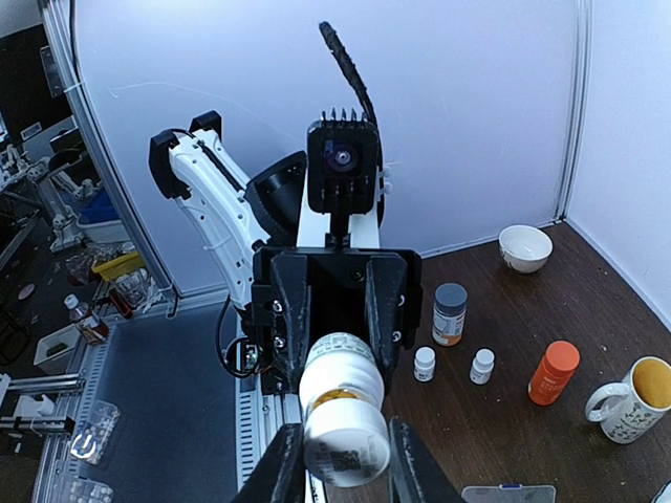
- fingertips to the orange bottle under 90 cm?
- yes
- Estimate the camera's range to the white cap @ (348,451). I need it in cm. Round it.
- 8 cm
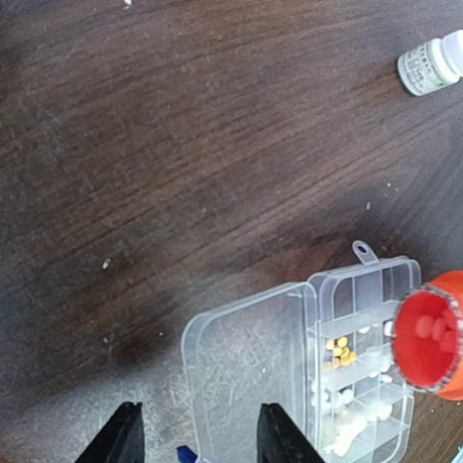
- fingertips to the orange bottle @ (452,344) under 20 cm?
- yes
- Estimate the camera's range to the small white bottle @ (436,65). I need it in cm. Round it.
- 14 cm
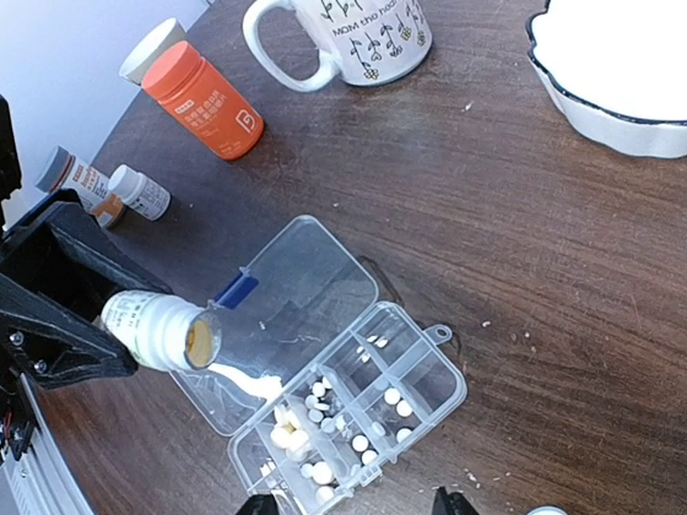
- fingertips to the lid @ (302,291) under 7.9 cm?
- no
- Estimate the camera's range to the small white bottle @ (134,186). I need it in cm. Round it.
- 34 cm
